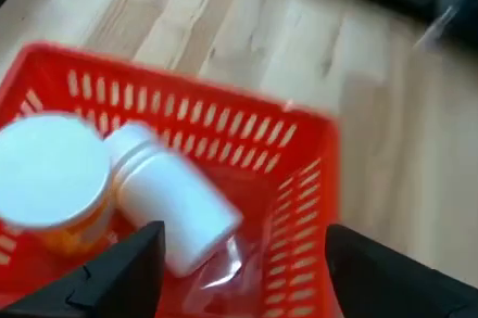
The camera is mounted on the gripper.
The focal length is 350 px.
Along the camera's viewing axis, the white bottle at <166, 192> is 15.7 cm out.
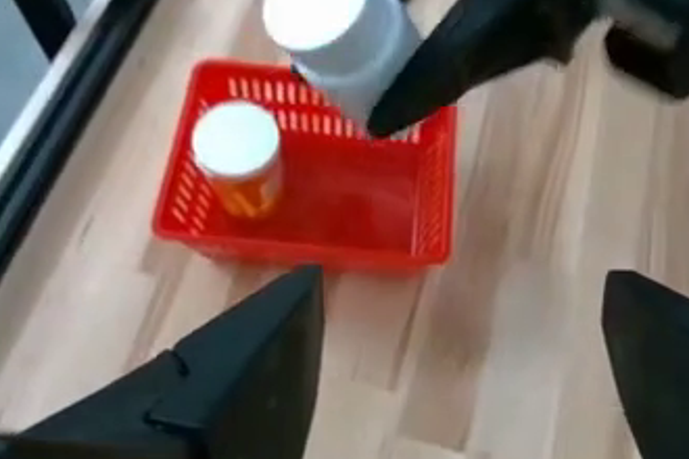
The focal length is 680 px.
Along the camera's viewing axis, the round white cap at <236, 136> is 35.2 cm out.
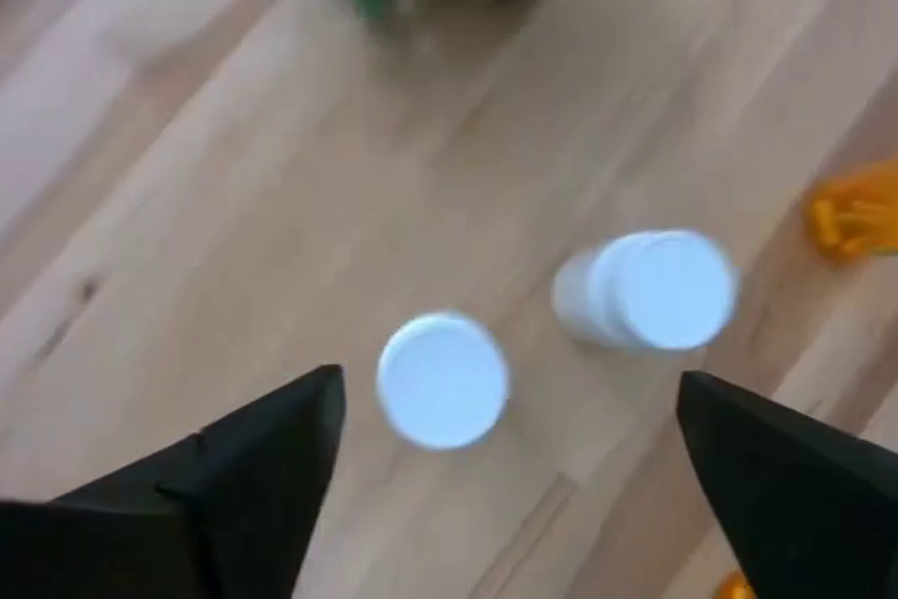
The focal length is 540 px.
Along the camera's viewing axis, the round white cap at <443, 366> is 14.8 cm out.
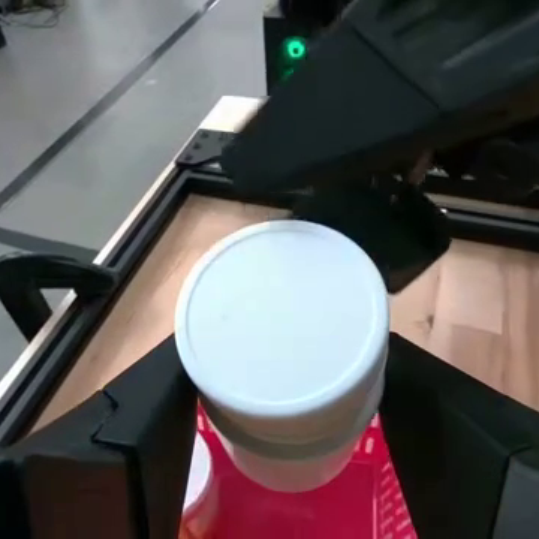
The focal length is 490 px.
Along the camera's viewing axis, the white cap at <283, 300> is 7.9 cm out.
